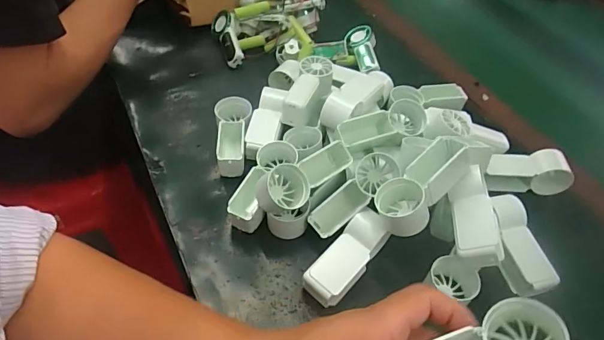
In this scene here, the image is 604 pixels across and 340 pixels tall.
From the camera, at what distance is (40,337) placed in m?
0.28

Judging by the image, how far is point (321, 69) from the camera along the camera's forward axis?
485mm

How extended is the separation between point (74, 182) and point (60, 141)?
0.07 meters

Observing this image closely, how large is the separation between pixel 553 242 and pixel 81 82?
1.772 feet

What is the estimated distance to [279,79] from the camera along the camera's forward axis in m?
0.51

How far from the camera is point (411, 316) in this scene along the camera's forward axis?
24.9 cm

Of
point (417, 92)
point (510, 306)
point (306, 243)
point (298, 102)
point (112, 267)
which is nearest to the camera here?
point (510, 306)

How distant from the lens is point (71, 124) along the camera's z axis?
703 millimetres

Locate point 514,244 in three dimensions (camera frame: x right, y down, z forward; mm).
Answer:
(192, 67, 387)

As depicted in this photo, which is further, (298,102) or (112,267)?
(298,102)

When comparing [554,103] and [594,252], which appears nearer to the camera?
[594,252]

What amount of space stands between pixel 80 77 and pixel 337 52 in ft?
1.02

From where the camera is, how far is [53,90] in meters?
0.45

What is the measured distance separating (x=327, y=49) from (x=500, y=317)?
1.320 feet

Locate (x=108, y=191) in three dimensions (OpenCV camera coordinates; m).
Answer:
(-0.341, 0.037, 0.753)

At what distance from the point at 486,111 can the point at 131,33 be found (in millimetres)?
501

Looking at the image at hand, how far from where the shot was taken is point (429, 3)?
3.034 ft

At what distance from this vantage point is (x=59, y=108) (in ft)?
1.56

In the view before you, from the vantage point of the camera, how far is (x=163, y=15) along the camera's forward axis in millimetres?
603

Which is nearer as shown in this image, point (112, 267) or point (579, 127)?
point (112, 267)

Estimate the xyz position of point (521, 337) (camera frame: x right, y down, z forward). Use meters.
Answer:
(0.126, 0.096, 0.246)

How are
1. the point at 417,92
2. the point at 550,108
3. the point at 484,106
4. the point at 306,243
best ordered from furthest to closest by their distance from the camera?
the point at 550,108
the point at 484,106
the point at 417,92
the point at 306,243

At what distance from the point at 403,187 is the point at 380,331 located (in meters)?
0.16
